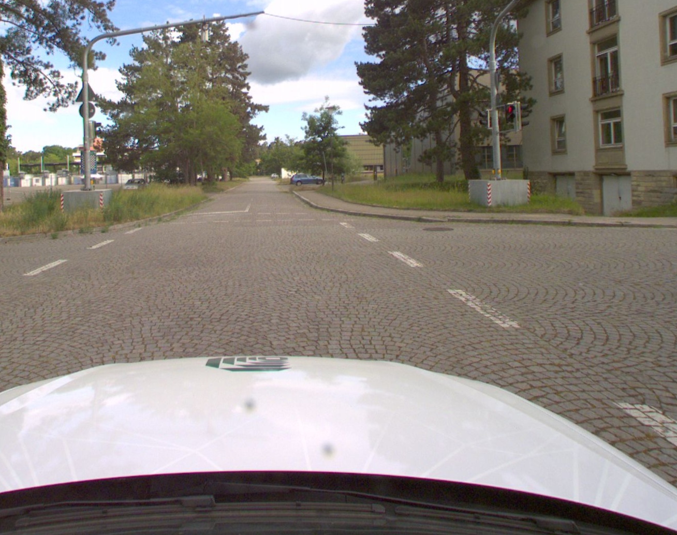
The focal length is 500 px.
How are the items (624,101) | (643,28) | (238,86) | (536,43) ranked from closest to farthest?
(643,28) → (624,101) → (536,43) → (238,86)

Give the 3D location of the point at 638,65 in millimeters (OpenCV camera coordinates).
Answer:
(13402, -9238, 24636)

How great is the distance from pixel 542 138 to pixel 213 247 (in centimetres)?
2846

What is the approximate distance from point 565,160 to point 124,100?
43350mm

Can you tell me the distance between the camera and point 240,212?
63.9ft

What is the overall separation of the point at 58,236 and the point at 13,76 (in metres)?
12.8

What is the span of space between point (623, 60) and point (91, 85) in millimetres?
24244

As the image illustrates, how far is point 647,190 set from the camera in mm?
25513

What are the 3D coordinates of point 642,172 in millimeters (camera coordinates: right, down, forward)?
(13458, -4538, 25641)

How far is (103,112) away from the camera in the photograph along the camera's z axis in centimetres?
4954

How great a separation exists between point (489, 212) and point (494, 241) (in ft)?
22.4

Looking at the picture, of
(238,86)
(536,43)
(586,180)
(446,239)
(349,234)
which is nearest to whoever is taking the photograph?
(446,239)

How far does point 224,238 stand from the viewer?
11.2m

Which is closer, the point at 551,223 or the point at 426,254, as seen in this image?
the point at 426,254

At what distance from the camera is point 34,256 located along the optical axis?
9.20 m

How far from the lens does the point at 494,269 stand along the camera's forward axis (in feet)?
26.1

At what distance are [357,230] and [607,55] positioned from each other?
72.0 feet

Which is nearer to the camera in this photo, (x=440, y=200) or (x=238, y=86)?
(x=440, y=200)

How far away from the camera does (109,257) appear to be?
8.97m

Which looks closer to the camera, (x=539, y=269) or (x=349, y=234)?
(x=539, y=269)

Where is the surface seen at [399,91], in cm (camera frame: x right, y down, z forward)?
(356, -1035, 2994)

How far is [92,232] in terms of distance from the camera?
43.4 ft

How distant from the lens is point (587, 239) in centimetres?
1103
